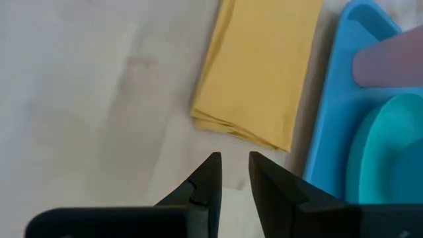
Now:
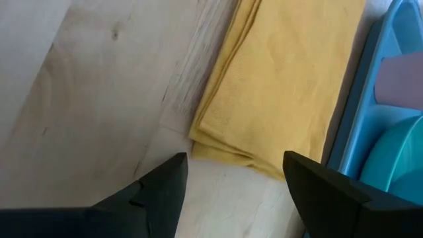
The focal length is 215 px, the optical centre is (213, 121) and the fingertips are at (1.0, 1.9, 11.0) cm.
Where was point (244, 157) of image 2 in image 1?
[226, 125]
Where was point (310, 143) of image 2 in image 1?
[283, 120]
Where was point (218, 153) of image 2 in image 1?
[208, 123]
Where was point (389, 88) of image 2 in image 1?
[364, 74]
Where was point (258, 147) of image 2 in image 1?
[236, 118]
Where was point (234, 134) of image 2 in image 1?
[217, 110]
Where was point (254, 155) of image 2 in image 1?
[234, 124]
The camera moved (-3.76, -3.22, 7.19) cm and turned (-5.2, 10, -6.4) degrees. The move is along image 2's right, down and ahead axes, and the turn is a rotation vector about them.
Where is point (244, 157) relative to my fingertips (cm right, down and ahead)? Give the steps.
Same point in image 1: (226, 125)
Lens distortion: small
Without the rotation = (226, 125) rotated by (5.2, -10, 6.4) degrees = (189, 105)
Disparity in x = 189 - 244 = -55 px
Pixels from centre = 189 - 213 = -24 px
Depth = (focal length × move right - pixels from centre × move ahead) / disparity = (215 × (-3.76) - (-24) × 7.19) / (-55) = (-808.4 - (-172.56)) / (-55) = -635.84 / (-55) = 11.6 cm
Right of the camera = (x - centre x) × depth / focal length = (244 - 213) × 11.6 / 215 = 1.7 cm
Down from the camera = (y - centre y) × depth / focal length = (157 - 121) × 11.6 / 215 = 1.9 cm
From the fingertips = (right, down, depth) - fingertips = (1.7, 1.9, 11.6) - (1.0, 1.9, 11.0) = (0.7, 0.0, 0.6) cm
Would closing now pinch that exact spot? maybe
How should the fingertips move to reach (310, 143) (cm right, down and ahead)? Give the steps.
Same point in image 1: (283, 120)
Lens distortion: small
Without the rotation = (283, 120) rotated by (5.2, -10, 6.4) degrees = (244, 106)
Disparity in x = 244 - 310 = -66 px
Pixels from centre = 244 - 213 = 31 px
Depth = (focal length × move right - pixels from centre × move ahead) / disparity = (215 × (-3.76) - 31 × 7.19) / (-66) = (-808.4 - 222.89) / (-66) = -1031.29 / (-66) = 15.6 cm
Right of the camera ≈ 7.2 cm
Down from the camera ≈ 1.6 cm
From the fingertips = (right, down, depth) - fingertips = (7.2, 1.6, 15.6) - (1.0, 1.9, 11.0) = (6.2, -0.3, 4.6) cm
Would closing now pinch that exact spot? no
